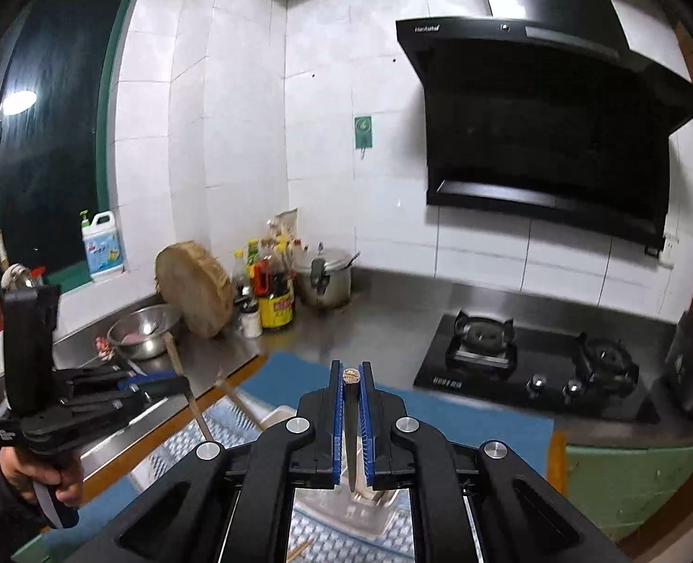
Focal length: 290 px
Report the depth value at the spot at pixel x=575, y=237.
around 73.4 cm
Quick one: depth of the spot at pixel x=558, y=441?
around 39.3 cm
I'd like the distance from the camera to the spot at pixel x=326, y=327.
around 93.5 cm
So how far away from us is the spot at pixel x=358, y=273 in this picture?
around 115.7 cm
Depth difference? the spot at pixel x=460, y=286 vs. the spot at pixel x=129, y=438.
around 54.6 cm
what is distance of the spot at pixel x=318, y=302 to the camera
around 102.8 cm
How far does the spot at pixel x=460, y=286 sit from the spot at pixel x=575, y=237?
around 46.7 cm
